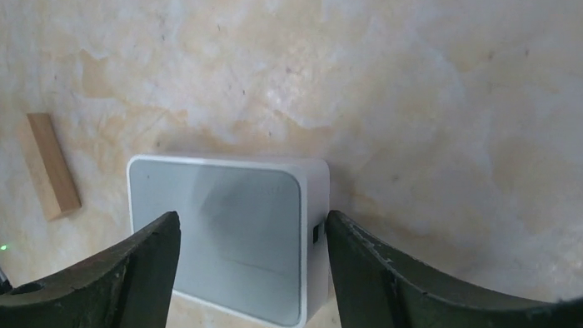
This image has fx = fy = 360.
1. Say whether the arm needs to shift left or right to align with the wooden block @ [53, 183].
My answer: left.
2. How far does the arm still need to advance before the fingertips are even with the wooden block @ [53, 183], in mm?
Roughly 71 mm ahead of the tips.
